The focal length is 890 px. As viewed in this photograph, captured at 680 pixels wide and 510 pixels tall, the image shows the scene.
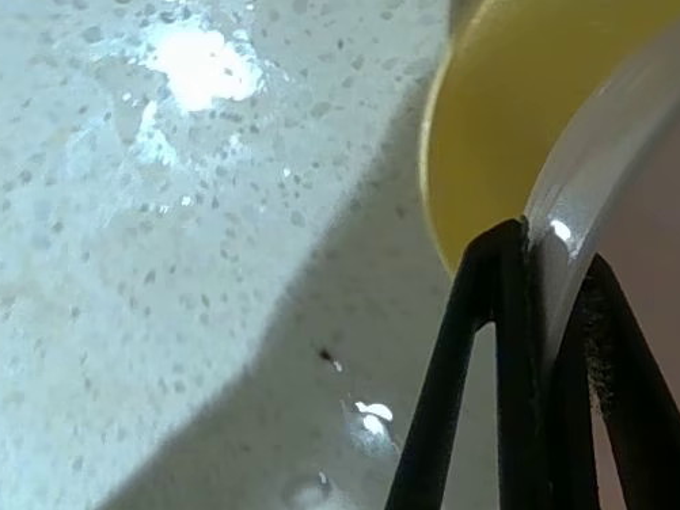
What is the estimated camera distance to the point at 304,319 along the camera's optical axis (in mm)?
273

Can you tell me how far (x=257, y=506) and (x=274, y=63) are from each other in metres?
0.158

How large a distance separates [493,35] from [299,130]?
5.8 centimetres

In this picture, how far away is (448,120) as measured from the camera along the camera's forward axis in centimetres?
23.5

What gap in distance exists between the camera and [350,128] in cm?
24.4

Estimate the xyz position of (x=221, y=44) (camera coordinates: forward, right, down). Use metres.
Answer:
(0.233, -0.029, -0.054)

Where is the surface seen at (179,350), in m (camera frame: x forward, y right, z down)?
(0.278, -0.048, 0.030)

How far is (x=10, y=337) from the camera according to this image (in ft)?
0.901

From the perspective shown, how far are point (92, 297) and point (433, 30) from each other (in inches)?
4.96

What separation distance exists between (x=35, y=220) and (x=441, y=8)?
126 mm

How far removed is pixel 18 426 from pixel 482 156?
17.1 cm

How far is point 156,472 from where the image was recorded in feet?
0.991

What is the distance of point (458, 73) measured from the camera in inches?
9.06

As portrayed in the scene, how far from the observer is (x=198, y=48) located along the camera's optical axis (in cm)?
23.4

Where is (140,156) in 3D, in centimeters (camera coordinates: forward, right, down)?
(24.8, -5.3, -2.6)

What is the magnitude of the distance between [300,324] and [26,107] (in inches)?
3.83

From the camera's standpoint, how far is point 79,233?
25.8 cm

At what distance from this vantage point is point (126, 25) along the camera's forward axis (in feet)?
0.757
